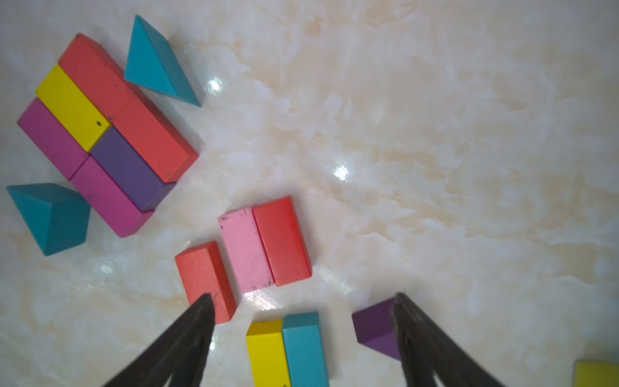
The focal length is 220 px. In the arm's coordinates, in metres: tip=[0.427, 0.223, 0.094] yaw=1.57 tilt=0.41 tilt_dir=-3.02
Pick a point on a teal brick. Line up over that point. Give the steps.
Teal brick: at (301, 325)
Going straight down, the gripper lands at: (308, 247)
Error right in the picture ~ -0.005 m
Error up in the picture ~ -0.056 m
Picture right, in the arm's axes = (cos(yaw), sin(yaw)) = (cos(1.57), sin(1.57)) = (0.001, 1.000)
Picture up, in the arm's axes = (-sin(yaw), cos(yaw)) = (-1.000, 0.001)
Move = error right * picture right + error up * picture up = -0.005 * (0.001, 1.000) + (-0.056) * (-1.000, 0.001) = (0.056, -0.005) m
Target = tip + move = (0.427, 0.223) + (0.056, -0.005) = (0.483, 0.218) m
Length of the move = sqrt(0.056**2 + (-0.005)**2) = 0.056 m
Lined up to begin with (within 0.02 m)? 0.056 >= 0.02, so no
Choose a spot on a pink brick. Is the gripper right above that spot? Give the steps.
Pink brick: at (237, 223)
Going straight down, the gripper lands at: (308, 247)
Error right in the picture ~ -0.055 m
Error up in the picture ~ 0.019 m
Picture right, in the arm's axes = (cos(yaw), sin(yaw)) = (cos(1.57), sin(1.57)) = (0.001, 1.000)
Picture up, in the arm's axes = (-sin(yaw), cos(yaw)) = (-1.000, 0.001)
Move = error right * picture right + error up * picture up = -0.055 * (0.001, 1.000) + 0.019 * (-1.000, 0.001) = (-0.019, -0.055) m
Target = tip + move = (0.427, 0.223) + (-0.019, -0.055) = (0.408, 0.168) m
Length of the move = sqrt((-0.019)**2 + (-0.055)**2) = 0.058 m
Lined up (within 0.02 m)? 0.058 >= 0.02, so no
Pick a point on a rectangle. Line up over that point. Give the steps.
Rectangle: at (67, 102)
Going straight down, the gripper lands at: (308, 247)
Error right in the picture ~ -0.188 m
Error up in the picture ~ 0.105 m
Picture right, in the arm's axes = (cos(yaw), sin(yaw)) = (cos(1.57), sin(1.57)) = (0.001, 1.000)
Picture up, in the arm's axes = (-sin(yaw), cos(yaw)) = (-1.000, 0.001)
Move = error right * picture right + error up * picture up = -0.188 * (0.001, 1.000) + 0.105 * (-1.000, 0.001) = (-0.105, -0.188) m
Target = tip + move = (0.427, 0.223) + (-0.105, -0.188) = (0.322, 0.035) m
Length of the move = sqrt((-0.105)**2 + (-0.188)**2) = 0.215 m
Lined up to begin with (within 0.02 m)? 0.215 >= 0.02, so no
